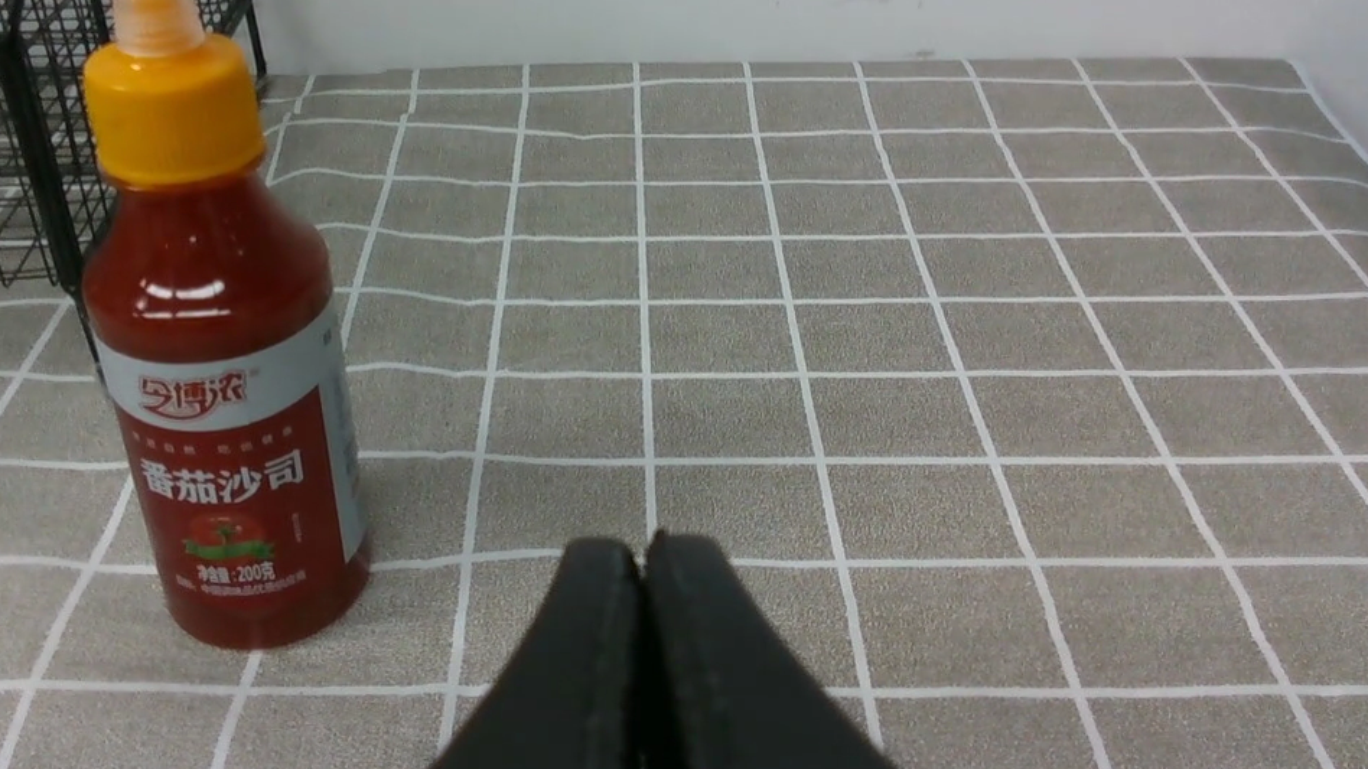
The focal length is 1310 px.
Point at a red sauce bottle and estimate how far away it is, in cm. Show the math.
Pixel: (208, 283)
Endpoints: (86, 302), (324, 243)
Size in pixels = √((324 − 86)² + (302 − 243)²) = 245 px
Physical size ≈ 5.1 cm
Depth = focal length × physical size ÷ size in pixels = 1310 × 5.1 ÷ 245 = 27.3 cm
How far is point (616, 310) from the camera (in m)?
0.443
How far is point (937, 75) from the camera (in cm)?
58.2
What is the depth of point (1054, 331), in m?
0.432
